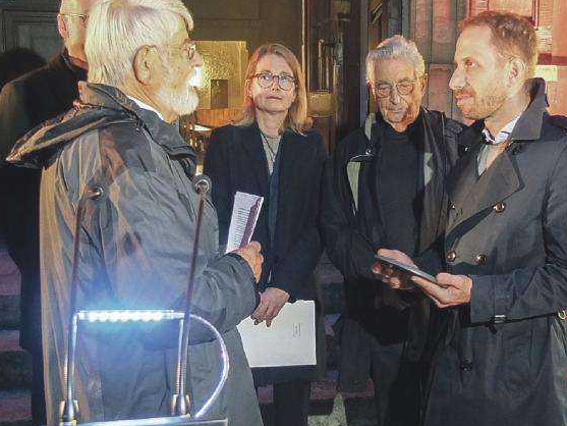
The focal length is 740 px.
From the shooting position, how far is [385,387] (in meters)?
3.13

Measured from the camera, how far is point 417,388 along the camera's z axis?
122 inches

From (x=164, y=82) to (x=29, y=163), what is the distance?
0.43m

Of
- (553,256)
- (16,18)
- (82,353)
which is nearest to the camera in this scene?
(82,353)

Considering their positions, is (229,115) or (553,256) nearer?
(553,256)

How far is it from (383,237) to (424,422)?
0.87 m

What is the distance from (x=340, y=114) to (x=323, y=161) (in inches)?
135

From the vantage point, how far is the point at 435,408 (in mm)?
2450

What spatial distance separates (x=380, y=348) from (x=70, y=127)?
1761mm

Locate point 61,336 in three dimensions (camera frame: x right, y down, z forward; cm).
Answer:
(-59, 33, 195)

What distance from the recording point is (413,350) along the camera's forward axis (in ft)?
9.71

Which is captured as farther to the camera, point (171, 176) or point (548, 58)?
point (548, 58)

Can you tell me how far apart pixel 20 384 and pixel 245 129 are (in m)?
2.12

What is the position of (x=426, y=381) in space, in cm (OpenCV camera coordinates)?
(51, 61, 263)

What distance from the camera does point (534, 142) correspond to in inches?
90.4

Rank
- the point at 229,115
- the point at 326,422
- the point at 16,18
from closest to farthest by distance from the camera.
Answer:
the point at 326,422
the point at 16,18
the point at 229,115

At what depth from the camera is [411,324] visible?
297cm

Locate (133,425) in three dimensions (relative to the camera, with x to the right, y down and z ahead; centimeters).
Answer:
(-29, 41, 141)

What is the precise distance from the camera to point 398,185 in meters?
3.11

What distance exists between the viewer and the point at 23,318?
2936mm

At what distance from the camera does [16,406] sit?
4.02 meters

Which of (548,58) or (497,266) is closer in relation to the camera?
(497,266)

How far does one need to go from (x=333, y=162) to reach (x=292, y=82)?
17.1 inches
